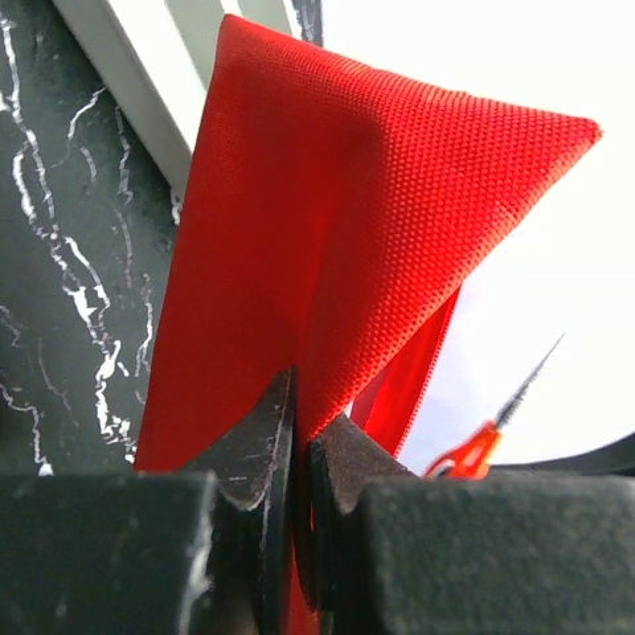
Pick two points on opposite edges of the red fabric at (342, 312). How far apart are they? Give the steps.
Physical size ≈ 7.6 cm
Endpoints: (304, 446), (410, 79)
Apparent size = √((410 − 304)² + (446 − 79)²) = 382 px
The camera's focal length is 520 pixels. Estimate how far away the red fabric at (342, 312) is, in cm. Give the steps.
Depth = focal length × physical size ÷ apparent size = 520 × 7.6 ÷ 382 = 10.3 cm
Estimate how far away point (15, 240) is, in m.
0.208
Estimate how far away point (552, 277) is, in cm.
53.1
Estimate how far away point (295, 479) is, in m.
0.100
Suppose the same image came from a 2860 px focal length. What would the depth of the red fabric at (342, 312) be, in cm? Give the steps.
Depth = focal length × physical size ÷ apparent size = 2860 × 7.6 ÷ 382 = 56.9 cm
